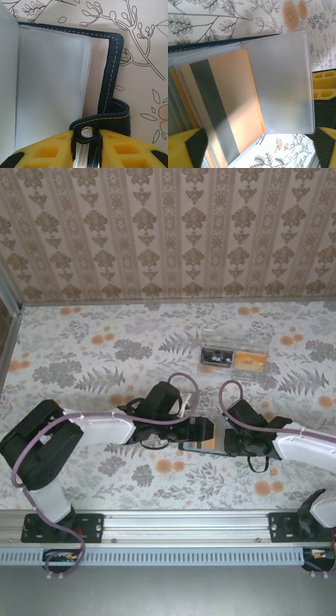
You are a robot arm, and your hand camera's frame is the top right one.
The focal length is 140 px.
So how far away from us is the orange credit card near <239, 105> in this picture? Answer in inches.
4.6

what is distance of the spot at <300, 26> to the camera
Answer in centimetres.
20.8

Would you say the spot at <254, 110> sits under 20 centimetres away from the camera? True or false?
true

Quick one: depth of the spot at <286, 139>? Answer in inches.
7.6

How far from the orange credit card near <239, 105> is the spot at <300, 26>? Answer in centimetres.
16.5

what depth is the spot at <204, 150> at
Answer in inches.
3.7

